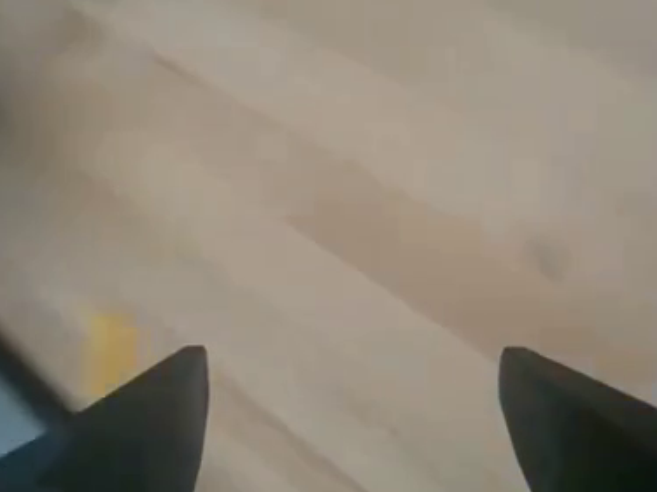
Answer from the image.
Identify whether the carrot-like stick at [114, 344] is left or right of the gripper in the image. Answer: Left.
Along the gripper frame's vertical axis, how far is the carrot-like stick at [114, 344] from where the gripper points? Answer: 116 mm down.
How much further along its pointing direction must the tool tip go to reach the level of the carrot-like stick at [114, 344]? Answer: 236 mm.
